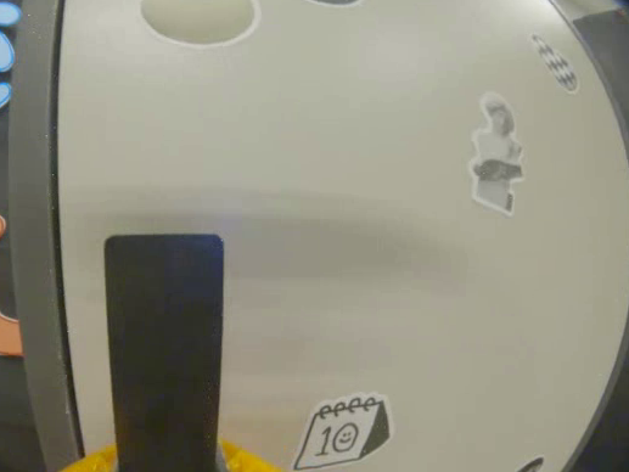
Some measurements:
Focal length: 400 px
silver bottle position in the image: Silver bottle not found
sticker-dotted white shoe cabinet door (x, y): (340, 251)
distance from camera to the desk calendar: 150 mm
